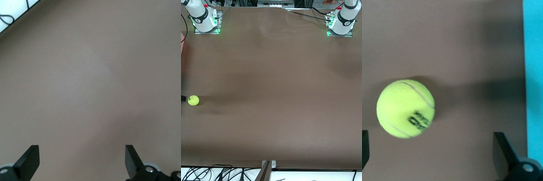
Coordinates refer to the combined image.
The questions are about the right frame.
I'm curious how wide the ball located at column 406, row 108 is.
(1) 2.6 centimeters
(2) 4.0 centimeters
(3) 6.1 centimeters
3
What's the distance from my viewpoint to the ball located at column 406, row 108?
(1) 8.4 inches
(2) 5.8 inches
1
